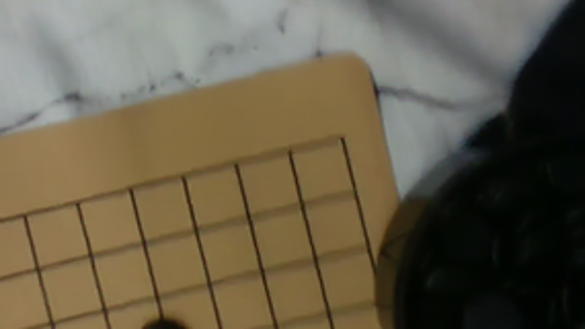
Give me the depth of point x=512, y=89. 394 mm.
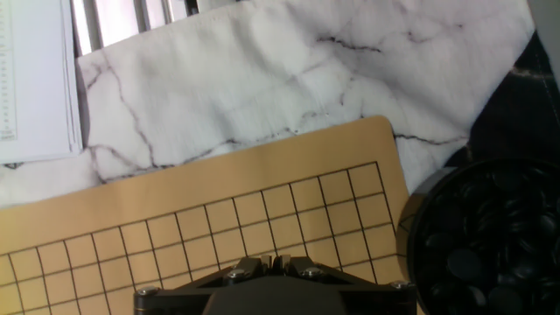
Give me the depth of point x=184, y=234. 304 mm.
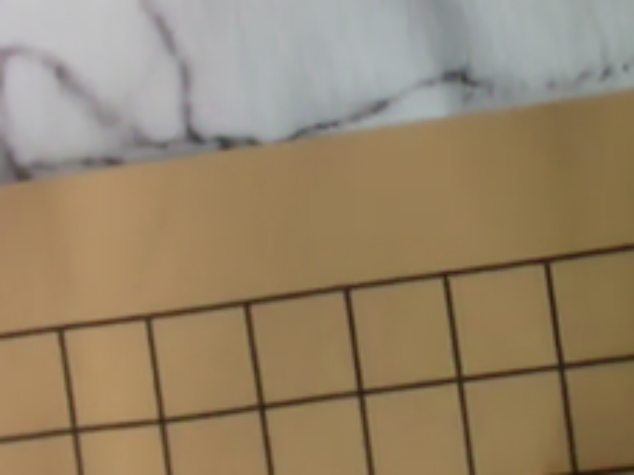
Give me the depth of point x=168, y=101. 294 mm.
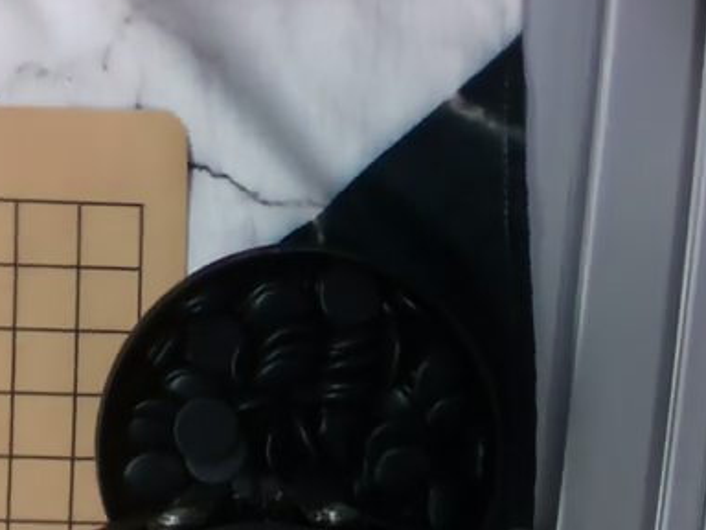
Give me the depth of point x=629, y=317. 327 mm.
